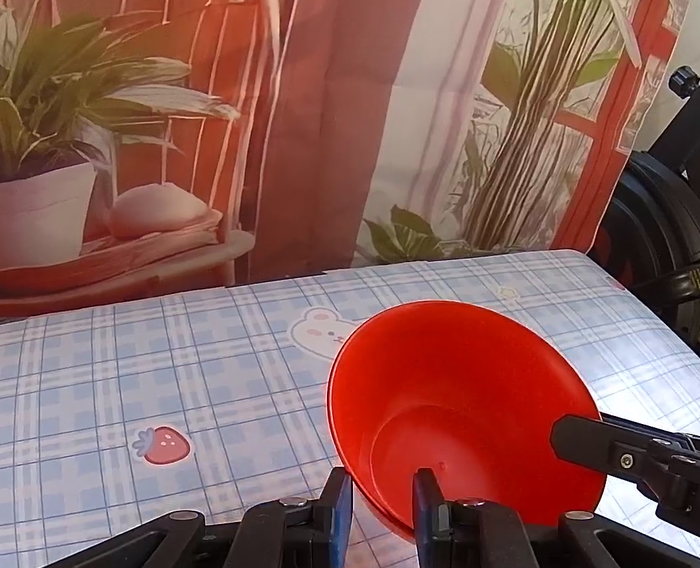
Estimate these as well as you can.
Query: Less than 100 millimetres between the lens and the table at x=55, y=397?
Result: no
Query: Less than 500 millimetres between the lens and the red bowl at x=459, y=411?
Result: yes
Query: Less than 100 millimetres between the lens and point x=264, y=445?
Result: no
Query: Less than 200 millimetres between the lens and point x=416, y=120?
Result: no
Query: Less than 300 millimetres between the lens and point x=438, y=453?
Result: yes
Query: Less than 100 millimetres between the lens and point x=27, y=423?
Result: no
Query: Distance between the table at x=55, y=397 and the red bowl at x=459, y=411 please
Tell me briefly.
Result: My estimate is 228 millimetres.
